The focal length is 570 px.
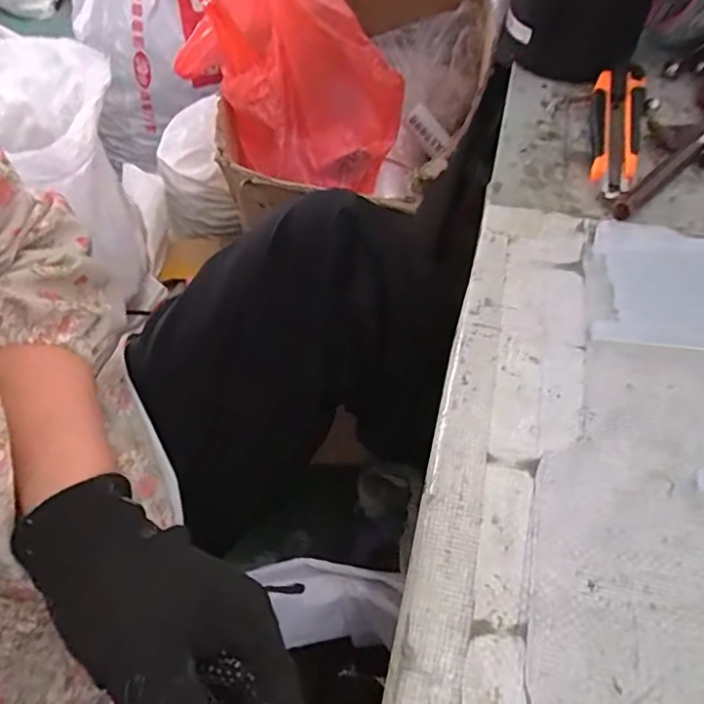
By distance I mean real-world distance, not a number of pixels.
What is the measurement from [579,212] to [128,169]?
66.8 cm

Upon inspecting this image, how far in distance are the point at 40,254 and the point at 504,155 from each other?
0.319 metres

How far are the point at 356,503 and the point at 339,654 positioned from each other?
0.315 metres

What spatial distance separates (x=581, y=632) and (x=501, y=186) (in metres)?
0.288

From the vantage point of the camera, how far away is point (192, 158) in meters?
0.815

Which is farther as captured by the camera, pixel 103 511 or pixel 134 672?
pixel 103 511

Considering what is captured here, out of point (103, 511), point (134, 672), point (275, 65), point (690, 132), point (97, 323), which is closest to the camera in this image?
point (134, 672)

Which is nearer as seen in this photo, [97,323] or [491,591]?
[491,591]

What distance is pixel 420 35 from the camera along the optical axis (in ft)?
2.591

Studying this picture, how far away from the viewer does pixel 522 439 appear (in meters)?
0.284

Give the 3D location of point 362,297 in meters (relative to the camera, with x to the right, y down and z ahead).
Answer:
(0.007, -0.039, 0.405)

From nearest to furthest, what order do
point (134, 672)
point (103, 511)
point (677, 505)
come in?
point (134, 672), point (103, 511), point (677, 505)

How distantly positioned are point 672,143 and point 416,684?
0.395 m

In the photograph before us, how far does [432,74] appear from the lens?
30.95 inches

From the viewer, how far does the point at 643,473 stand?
277 mm

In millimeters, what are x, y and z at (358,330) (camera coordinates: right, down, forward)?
(5, -16, 416)

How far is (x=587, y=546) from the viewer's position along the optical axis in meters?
0.257

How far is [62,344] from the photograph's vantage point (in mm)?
298

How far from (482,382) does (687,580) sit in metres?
0.127

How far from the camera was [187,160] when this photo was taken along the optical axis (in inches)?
32.26

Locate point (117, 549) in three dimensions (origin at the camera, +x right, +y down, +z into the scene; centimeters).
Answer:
(-9.0, 7.6, 21.8)

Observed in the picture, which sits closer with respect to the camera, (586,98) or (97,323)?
(97,323)

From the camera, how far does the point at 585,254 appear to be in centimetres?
36.3
